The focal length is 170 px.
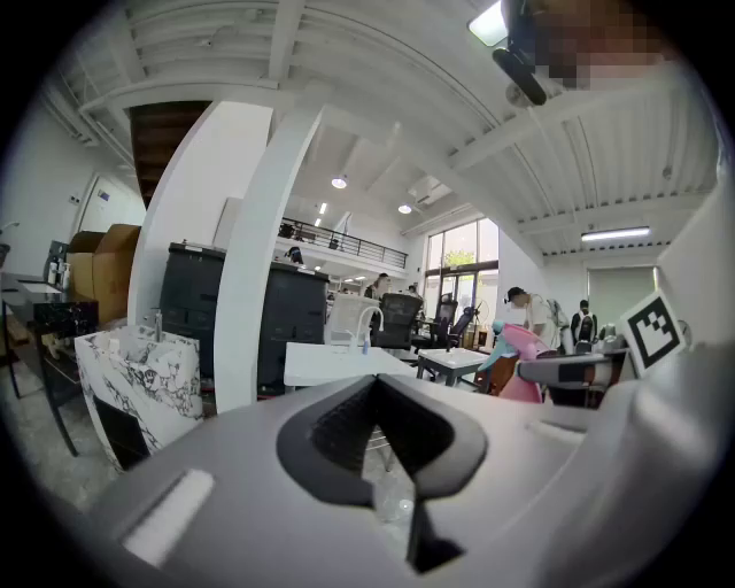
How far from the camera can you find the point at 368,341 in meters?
1.217

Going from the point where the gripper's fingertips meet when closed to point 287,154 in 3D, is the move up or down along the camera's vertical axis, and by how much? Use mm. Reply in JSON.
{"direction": "up", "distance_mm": 908}

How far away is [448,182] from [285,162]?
1.704 metres

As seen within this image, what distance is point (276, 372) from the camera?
3.603 ft

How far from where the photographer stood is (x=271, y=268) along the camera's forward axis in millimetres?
1058

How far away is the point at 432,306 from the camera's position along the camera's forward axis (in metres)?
6.349

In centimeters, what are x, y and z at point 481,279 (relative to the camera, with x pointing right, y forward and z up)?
(351.3, 498.2, 45.5)

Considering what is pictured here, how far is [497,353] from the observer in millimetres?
201

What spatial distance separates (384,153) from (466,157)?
156.98 inches

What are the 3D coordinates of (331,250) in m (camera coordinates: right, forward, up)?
(-1.461, 6.048, 1.554)

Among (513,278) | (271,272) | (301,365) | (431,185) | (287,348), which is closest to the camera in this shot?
(301,365)

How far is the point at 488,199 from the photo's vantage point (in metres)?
1.900

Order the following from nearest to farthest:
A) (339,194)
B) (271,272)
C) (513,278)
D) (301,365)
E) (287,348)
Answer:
1. (301,365)
2. (287,348)
3. (271,272)
4. (513,278)
5. (339,194)

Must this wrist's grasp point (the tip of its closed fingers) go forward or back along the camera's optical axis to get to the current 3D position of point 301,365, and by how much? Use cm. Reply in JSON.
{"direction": "forward", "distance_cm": 65.9}

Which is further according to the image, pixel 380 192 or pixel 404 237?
pixel 404 237

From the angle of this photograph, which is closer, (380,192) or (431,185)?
(431,185)

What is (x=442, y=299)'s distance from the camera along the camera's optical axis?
7.957 feet

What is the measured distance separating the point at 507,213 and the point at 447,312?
6.215 feet

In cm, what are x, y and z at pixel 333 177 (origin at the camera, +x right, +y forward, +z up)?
(-128.5, 510.8, 392.8)

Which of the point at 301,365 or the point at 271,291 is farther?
the point at 271,291

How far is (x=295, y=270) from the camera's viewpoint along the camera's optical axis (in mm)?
1128

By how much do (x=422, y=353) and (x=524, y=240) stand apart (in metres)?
2.965

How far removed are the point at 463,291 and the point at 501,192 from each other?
160.10 inches

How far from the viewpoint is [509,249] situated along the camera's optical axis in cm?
408.4

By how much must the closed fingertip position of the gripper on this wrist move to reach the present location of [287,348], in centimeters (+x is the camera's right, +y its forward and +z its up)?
(-50.9, 83.6, -27.4)

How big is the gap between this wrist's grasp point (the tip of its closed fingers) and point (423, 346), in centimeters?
215.6

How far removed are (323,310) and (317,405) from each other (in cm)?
135.0
